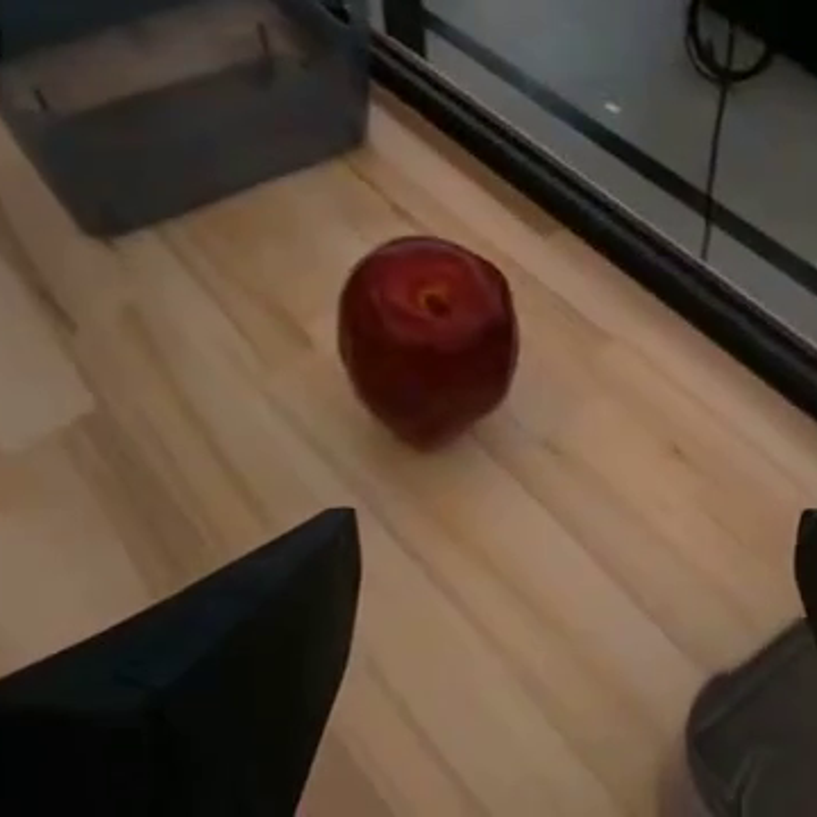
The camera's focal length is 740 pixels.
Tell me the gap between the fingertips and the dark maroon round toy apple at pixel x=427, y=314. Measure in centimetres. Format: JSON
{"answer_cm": 17.4}
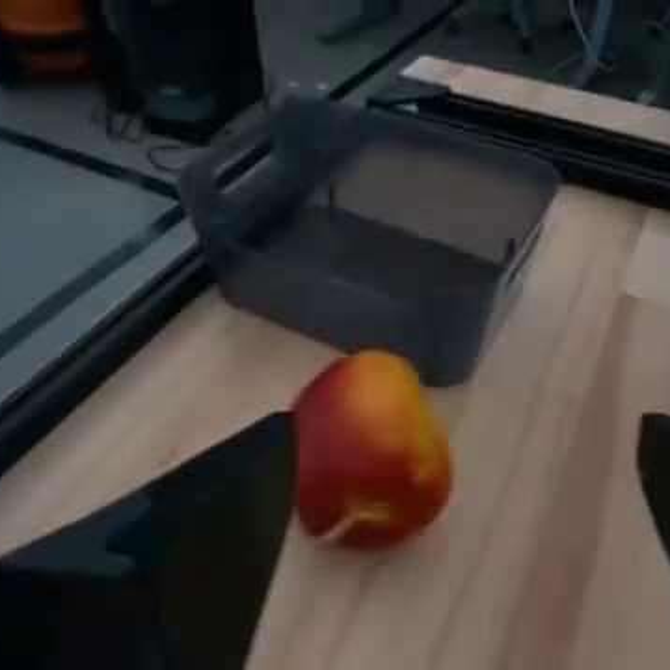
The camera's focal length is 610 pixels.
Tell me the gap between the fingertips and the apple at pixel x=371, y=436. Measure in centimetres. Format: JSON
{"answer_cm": 11.1}
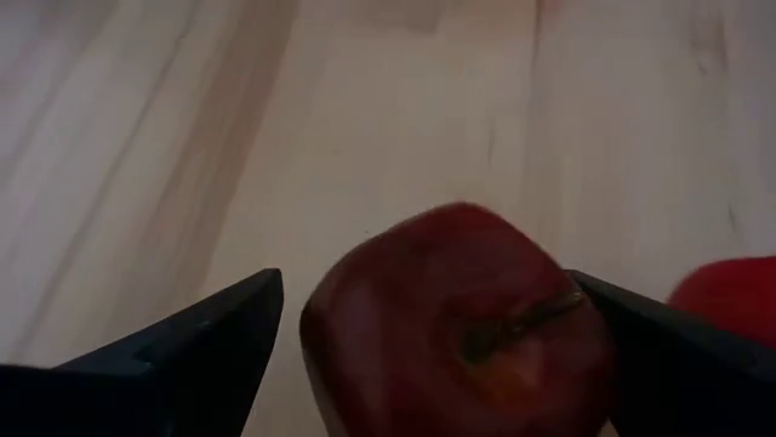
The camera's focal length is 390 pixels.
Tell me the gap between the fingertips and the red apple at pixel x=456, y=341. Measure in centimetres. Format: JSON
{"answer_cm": 4.0}
